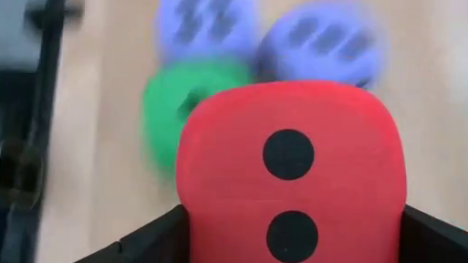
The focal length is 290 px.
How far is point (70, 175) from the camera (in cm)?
25.9
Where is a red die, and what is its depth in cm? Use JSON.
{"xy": [292, 195], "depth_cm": 9.0}
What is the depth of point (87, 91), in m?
0.28
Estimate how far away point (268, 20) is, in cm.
30.9
